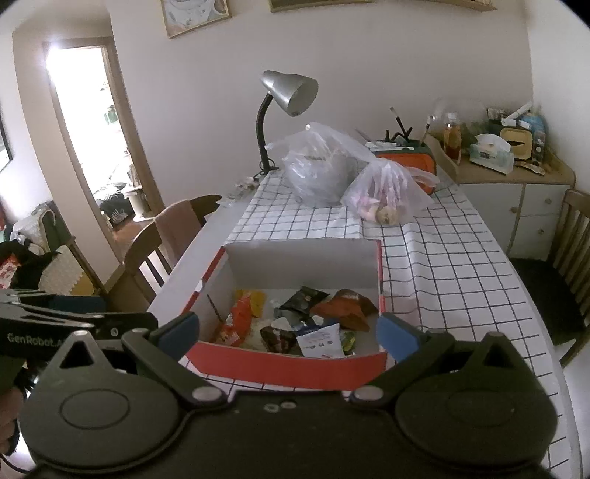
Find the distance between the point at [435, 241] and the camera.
Around 0.543 meters.
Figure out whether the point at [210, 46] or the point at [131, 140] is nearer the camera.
The point at [210, 46].
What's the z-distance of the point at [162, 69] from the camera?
Around 0.889 meters.
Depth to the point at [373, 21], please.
Around 0.707 meters.
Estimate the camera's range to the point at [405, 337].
Around 0.095 meters.
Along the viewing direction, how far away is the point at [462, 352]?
Around 0.071 meters.
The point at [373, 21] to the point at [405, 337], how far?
Around 1.097 meters.
